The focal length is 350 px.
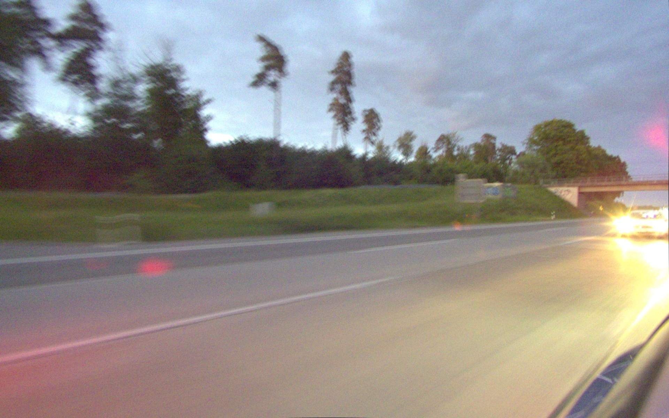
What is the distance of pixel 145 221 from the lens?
17718mm

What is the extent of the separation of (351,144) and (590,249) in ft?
215

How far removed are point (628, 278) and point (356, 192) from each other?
42831 millimetres

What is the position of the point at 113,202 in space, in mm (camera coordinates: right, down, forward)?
(-18351, -198, 29335)

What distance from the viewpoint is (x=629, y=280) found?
281 inches

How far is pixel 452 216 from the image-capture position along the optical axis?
3467cm

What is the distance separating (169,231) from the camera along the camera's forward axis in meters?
16.5

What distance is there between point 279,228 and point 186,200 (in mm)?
17314

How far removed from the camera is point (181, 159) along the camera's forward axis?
4335 cm

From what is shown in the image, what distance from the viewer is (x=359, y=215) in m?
27.1

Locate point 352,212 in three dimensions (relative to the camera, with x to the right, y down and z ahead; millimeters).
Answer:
(1795, 556, 27549)

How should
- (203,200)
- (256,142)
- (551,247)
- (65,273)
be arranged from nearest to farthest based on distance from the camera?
(65,273) → (551,247) → (203,200) → (256,142)

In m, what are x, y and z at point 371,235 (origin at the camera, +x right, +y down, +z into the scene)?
(2.15, 1.54, 17.86)

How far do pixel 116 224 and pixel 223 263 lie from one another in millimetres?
10660

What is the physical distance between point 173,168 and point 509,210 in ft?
141

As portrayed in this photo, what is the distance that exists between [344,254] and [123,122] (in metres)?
47.4

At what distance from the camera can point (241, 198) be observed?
37.3 m

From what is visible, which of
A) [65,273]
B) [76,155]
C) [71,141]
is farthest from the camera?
[76,155]

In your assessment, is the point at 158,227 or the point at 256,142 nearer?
the point at 158,227

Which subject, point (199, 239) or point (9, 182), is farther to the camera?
point (9, 182)

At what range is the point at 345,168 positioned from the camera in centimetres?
6194

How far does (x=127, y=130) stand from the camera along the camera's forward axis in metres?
44.7

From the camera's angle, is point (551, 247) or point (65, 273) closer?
point (65, 273)
